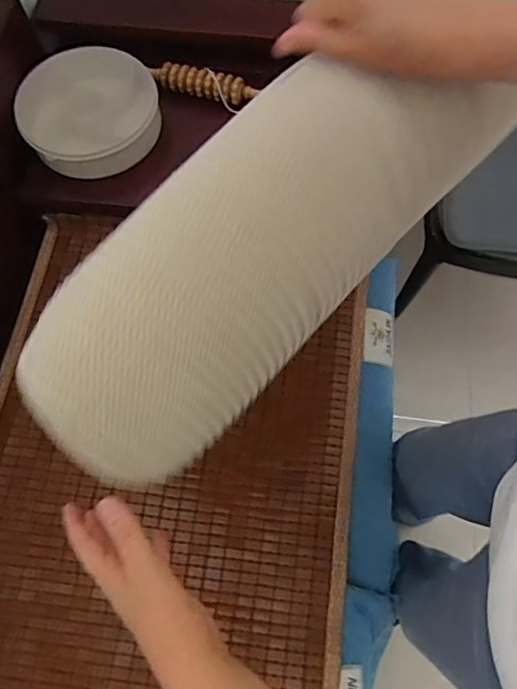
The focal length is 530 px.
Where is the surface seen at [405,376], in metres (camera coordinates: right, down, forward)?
(0.542, 0.117, 1.963)

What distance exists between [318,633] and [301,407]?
379 millimetres

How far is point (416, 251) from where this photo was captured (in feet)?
3.77

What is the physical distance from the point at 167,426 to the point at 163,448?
0.68 inches

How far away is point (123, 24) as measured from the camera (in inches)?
49.17

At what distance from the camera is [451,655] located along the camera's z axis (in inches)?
30.90

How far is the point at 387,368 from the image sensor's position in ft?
3.60

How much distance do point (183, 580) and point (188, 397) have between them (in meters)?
0.67

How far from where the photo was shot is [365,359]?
108.4cm

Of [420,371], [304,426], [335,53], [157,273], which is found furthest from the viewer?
[420,371]

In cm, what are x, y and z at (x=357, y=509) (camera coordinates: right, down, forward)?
(18.5, 30.6, 100.1)

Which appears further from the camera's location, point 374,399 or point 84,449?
point 374,399

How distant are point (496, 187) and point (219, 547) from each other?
2.831ft

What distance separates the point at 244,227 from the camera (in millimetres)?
376

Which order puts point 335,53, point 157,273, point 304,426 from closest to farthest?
point 157,273, point 335,53, point 304,426

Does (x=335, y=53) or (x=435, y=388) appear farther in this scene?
(x=435, y=388)

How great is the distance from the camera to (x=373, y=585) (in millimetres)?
963

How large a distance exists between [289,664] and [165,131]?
1074 mm

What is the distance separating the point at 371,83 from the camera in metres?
0.39

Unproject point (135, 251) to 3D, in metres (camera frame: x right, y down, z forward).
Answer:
(-0.084, -0.064, 0.366)

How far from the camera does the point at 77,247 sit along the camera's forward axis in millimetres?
1186

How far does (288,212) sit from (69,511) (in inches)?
11.48

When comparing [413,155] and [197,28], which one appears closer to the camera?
[413,155]
